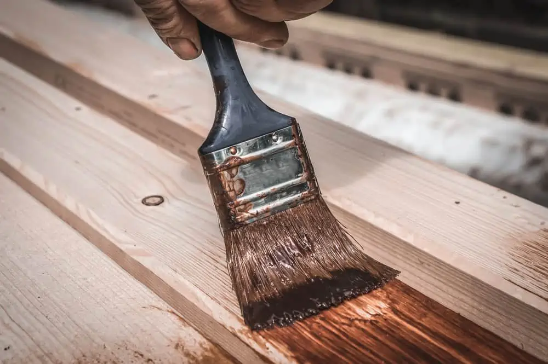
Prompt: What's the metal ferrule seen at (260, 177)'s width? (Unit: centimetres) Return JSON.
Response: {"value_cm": 5.8}

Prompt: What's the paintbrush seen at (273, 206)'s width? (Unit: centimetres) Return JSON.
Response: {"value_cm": 5.9}

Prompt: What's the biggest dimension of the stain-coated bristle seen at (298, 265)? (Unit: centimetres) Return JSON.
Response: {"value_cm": 9.3}

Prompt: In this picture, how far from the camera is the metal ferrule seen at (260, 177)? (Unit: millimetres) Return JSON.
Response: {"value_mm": 499}

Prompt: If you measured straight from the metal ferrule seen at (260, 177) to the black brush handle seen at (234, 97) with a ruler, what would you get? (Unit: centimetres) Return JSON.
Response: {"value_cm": 4.8}

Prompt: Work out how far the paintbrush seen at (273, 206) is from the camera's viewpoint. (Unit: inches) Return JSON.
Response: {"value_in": 19.8}

